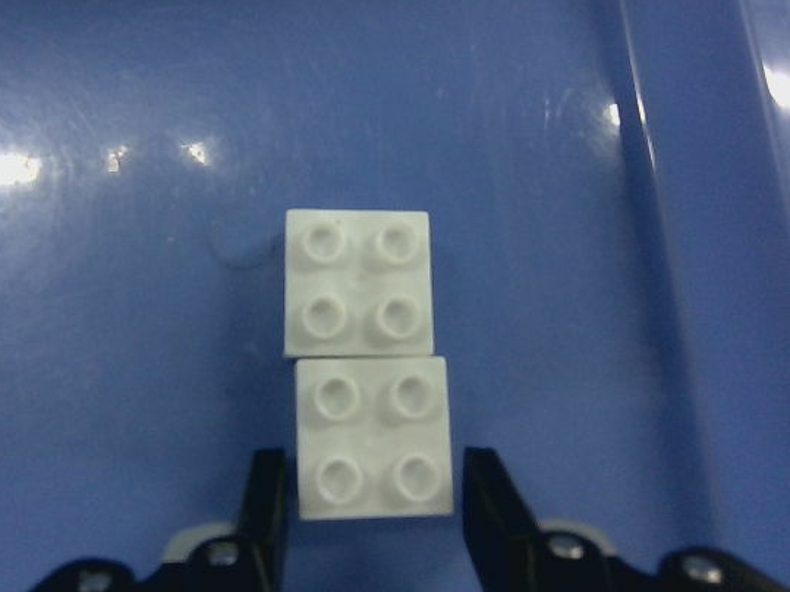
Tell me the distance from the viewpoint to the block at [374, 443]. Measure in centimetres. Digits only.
13.8

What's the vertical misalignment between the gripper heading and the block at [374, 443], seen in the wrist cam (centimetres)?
2.0 up

